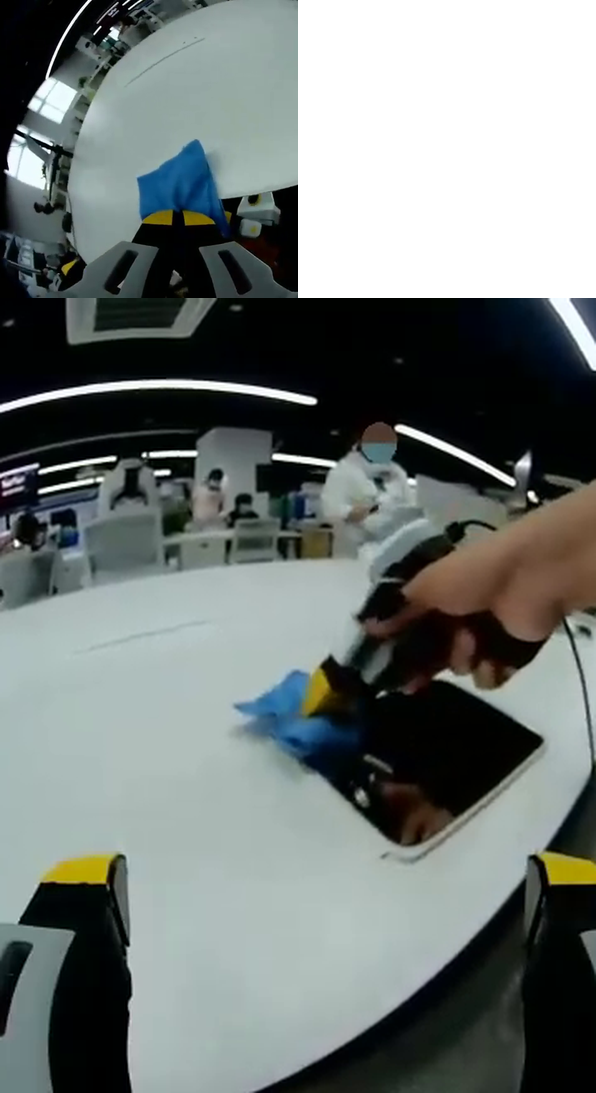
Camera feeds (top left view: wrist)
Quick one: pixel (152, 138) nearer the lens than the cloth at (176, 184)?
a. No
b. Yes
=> a
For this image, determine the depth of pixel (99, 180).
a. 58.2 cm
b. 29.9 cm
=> b
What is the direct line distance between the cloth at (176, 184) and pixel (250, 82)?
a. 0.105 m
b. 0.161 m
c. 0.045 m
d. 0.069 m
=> b
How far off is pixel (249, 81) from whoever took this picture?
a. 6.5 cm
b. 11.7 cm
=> b
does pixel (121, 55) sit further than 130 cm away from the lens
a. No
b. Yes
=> b
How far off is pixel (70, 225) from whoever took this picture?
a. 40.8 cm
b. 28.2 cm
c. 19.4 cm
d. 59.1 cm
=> a
